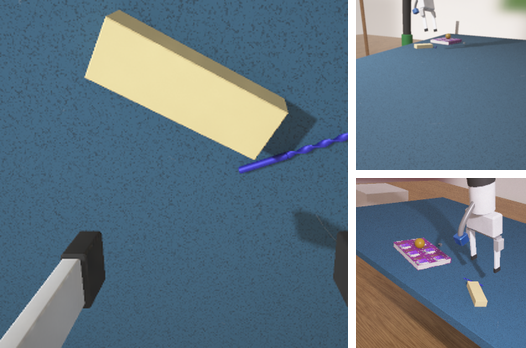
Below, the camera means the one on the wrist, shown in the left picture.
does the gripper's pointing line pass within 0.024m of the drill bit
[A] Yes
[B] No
[B] No
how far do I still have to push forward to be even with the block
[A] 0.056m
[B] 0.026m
[A] 0.056m
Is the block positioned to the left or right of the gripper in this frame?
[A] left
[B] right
[A] left
